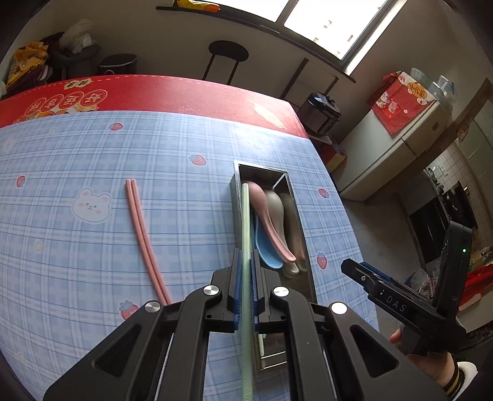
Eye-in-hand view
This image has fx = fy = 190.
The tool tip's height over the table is eleven centimetres.
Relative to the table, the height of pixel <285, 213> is two centimetres.
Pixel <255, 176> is two centimetres above the table.
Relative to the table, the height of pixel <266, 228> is two centimetres.
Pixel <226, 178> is zero centimetres above the table.
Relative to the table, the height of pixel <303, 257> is four centimetres.
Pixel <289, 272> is two centimetres above the table.
